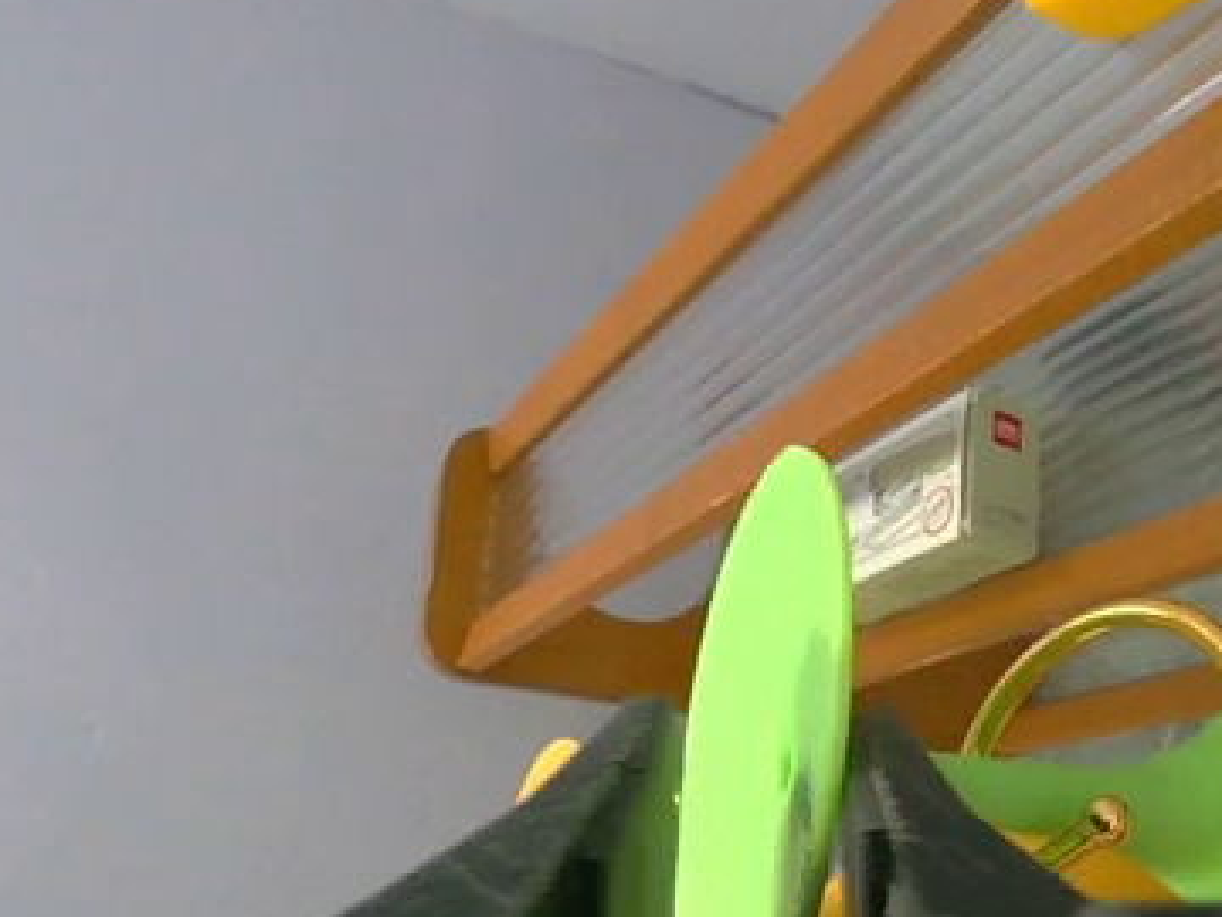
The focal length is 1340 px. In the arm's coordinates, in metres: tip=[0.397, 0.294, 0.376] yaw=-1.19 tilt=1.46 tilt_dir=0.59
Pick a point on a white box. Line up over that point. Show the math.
White box: at (941, 497)
Spot straight below the gripper: (1050, 766)
Offset right in the picture ≈ -0.195 m
Offset up in the picture ≈ 0.165 m
Picture right, in the arm's axes = (cos(yaw), sin(yaw)) = (cos(-1.19), sin(-1.19)) = (0.372, -0.928)
Picture up, in the arm's axes = (-sin(yaw), cos(yaw)) = (0.928, 0.372)
Move = offset right × picture right + offset up × picture up = -0.195 × (0.372, -0.928) + 0.165 × (0.928, 0.372) = (0.081, 0.242) m
New position = tip + move = (0.397, 0.294) + (0.081, 0.242) = (0.478, 0.536) m
Length of the move = √(0.081² + 0.242²) = 0.255 m
Lined up already (within 0.02 m)? 0.255 ≥ 0.02, so no
